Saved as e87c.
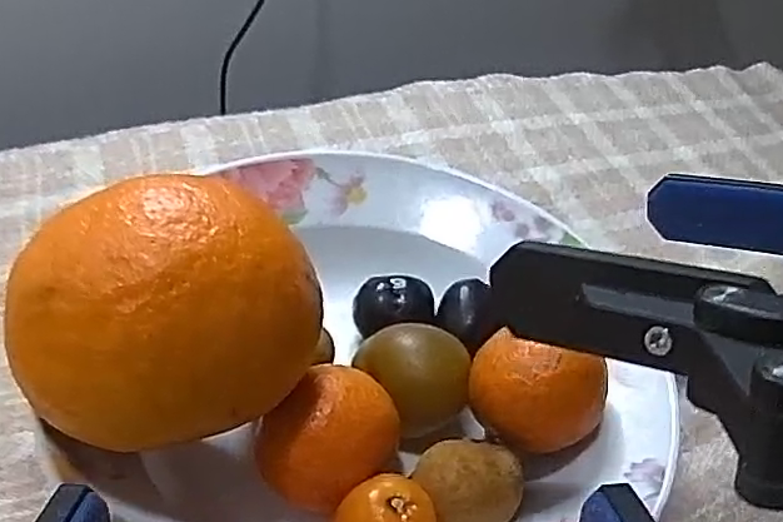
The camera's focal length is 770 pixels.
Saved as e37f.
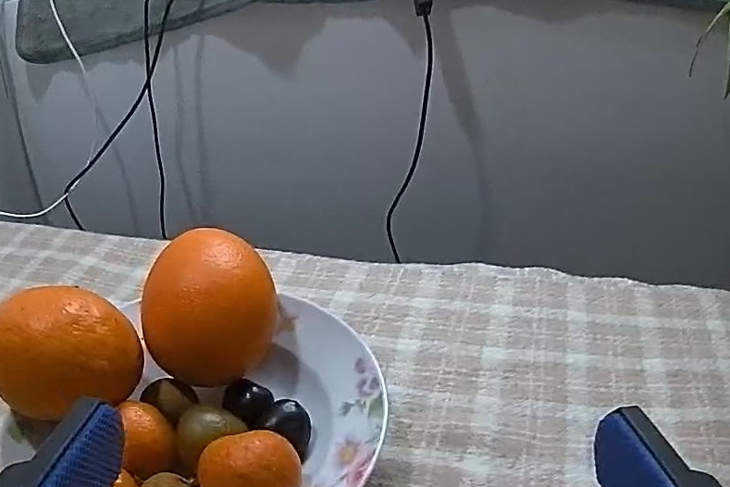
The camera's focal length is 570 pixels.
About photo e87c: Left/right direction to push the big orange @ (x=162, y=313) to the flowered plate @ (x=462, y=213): right.
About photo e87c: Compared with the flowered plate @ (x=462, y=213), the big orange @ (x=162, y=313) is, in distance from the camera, closer.
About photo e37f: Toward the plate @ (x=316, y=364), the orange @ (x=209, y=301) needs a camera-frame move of 0.045 m to the right, 0.034 m down and 0.032 m forward.
